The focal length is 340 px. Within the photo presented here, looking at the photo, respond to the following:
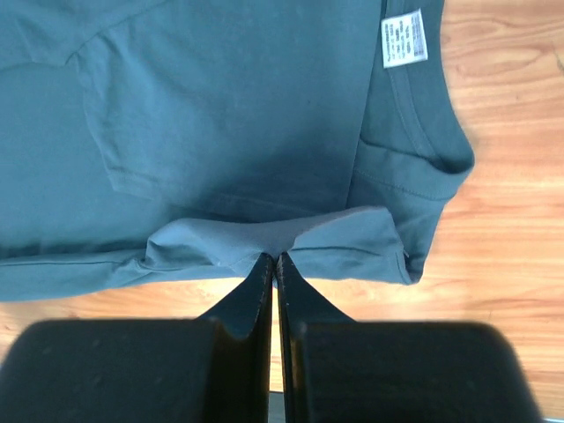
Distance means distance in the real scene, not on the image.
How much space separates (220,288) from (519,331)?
0.281m

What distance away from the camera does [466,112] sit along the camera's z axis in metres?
0.220

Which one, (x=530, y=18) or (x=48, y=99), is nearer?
(x=530, y=18)

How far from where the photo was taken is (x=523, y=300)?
285 mm

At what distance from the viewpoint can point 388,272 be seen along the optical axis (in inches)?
10.82

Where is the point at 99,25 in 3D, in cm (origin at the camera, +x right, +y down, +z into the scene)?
(-12.3, -12.7, 23.1)

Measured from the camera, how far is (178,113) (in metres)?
0.256

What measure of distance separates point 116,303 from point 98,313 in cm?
3.9

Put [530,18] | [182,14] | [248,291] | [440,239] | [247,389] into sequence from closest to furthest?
[247,389] → [248,291] → [530,18] → [182,14] → [440,239]

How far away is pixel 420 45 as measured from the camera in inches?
7.93

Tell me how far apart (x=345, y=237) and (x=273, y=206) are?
6.3 cm

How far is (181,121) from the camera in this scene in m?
0.259

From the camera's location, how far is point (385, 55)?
0.208 meters

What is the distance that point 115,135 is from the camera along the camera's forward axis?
27.7 cm

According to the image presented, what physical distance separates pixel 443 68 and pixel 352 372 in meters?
0.228

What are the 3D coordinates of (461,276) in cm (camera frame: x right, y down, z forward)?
(15.4, 5.6, 28.5)
